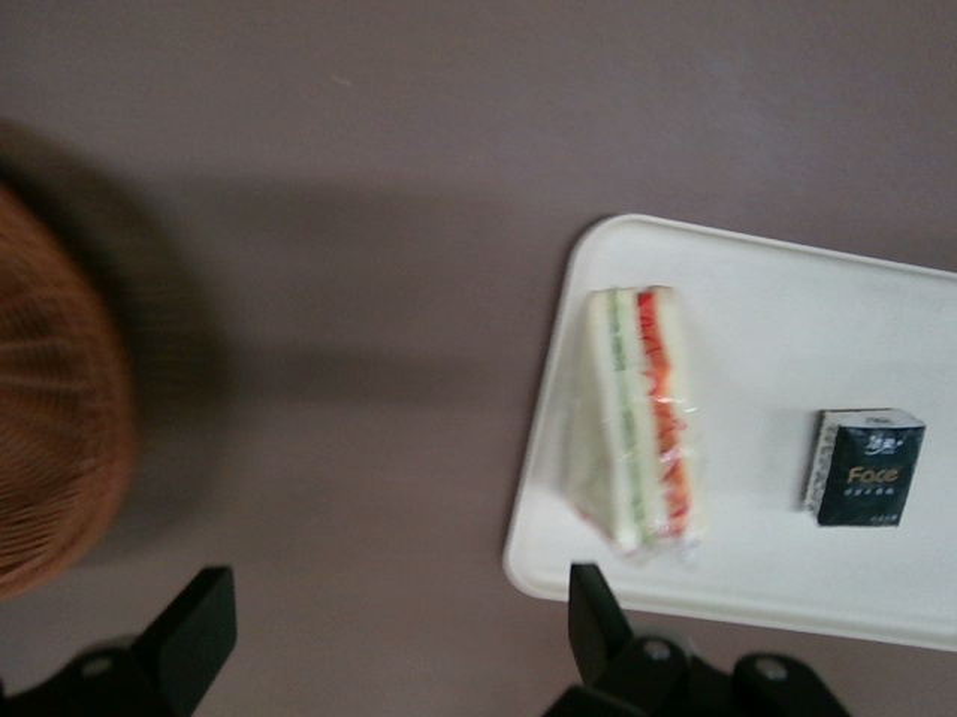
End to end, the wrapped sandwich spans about 16 centimeters.
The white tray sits 36 centimeters from the camera.
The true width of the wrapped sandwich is 7 centimeters.
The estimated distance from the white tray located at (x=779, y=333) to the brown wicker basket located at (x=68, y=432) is 44 centimeters.
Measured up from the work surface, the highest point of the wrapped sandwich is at 6 centimeters.
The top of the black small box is 3 centimeters above the work surface.
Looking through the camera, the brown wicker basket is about 35 centimeters away.
